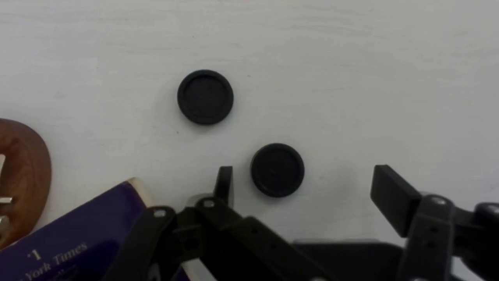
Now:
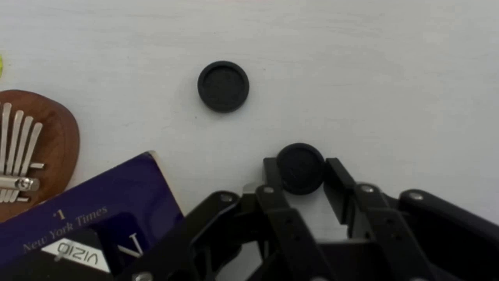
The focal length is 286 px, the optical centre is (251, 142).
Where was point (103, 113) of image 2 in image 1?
[75, 132]
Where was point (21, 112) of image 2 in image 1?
out of view
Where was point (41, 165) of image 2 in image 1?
[9, 199]
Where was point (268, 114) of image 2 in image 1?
[254, 124]
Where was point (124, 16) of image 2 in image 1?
[90, 21]
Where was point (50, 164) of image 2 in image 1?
[19, 196]
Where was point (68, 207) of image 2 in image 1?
[44, 247]
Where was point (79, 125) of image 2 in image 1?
[48, 147]
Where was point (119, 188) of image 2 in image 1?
[98, 222]
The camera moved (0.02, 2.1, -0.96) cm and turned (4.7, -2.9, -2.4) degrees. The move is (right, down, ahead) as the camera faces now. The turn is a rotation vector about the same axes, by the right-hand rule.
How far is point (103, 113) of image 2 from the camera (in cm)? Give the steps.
In image 1: (75, 132)
Lens distortion: small
With the camera's turn undone = (75, 132) rotated by (-4.7, 2.9, 2.4) degrees = (95, 149)
Shift in y = 149 - 113 = 36 px
Pixels from centre = 149 - 142 = 7 px
Depth = (focal length * move down - pixels from centre * move ahead) / shift = (286 * 2.1 - 7 * (-0.96)) / 36 = (600.6 - (-6.72)) / 36 = 607.32 / 36 = 16.9 cm
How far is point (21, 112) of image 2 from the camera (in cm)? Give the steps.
In image 1: out of view, so can't triangulate
Depth: about 14.1 cm
